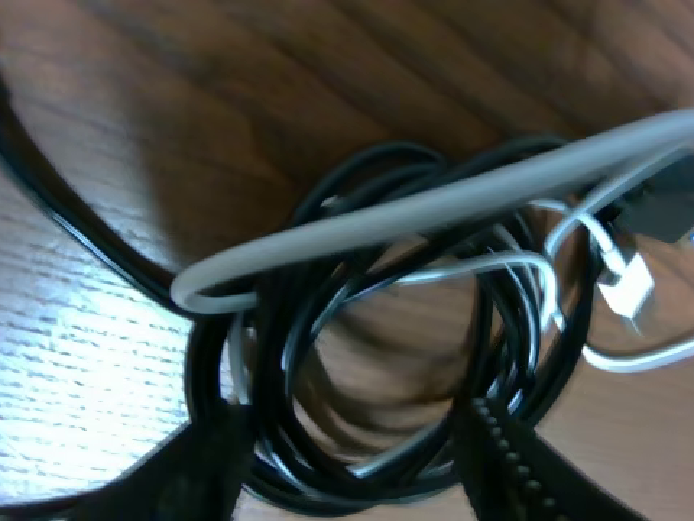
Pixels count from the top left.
the spot at (197,466) camera depth	7.4 cm
the spot at (51,287) depth (from camera)	10.4 cm
distance camera to the spot at (162,421)	12.4 cm
camera depth of the spot at (278,330)	10.3 cm
closer one (the spot at (525,213), the spot at (236,25))	the spot at (236,25)
depth reading for the spot at (221,297)	10.5 cm
